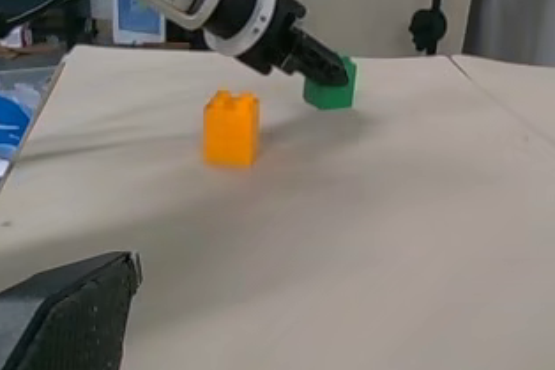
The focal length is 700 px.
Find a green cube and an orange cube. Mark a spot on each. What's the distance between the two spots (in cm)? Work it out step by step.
Green cube: pixel (326, 98), depth ~ 57.1 cm
Orange cube: pixel (230, 124), depth ~ 44.4 cm
Difference across the image ~ 6.8 cm
Depth difference = 57.1 - 44.4 = 12.7 cm
Distance = sqrt(difference across the image**2 + depth difference**2) = sqrt(6.8**2 + 12.7**2) = 14.4 cm
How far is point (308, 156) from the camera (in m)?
0.486
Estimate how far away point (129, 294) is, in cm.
10.0
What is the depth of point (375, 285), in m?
0.346
